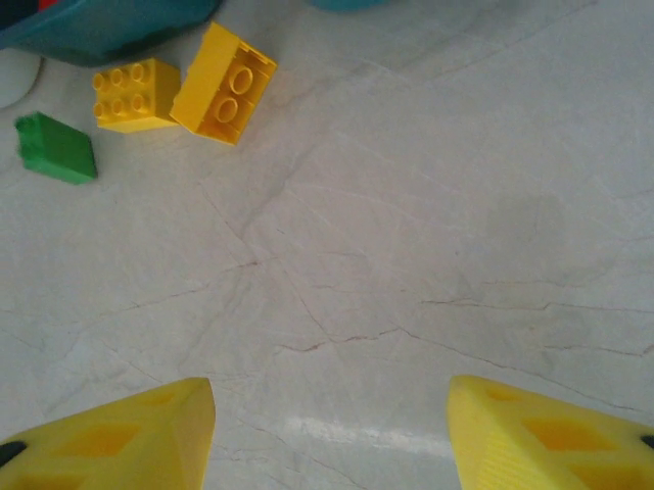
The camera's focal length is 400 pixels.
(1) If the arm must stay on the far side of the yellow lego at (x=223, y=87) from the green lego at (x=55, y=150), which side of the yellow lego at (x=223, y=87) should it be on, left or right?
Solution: right
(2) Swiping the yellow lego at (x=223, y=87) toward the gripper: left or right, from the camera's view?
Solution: right
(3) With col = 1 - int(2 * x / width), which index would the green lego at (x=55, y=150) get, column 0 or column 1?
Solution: column 1
